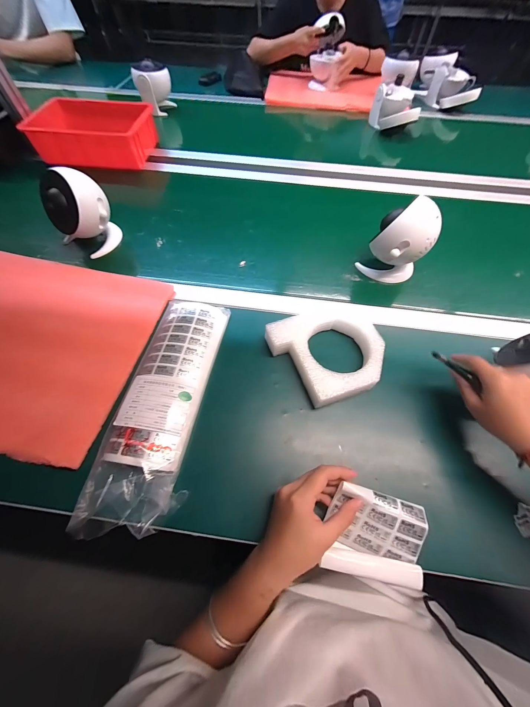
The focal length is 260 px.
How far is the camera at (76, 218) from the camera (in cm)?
51.2
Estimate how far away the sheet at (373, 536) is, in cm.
28.6
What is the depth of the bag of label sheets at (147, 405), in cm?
38.0
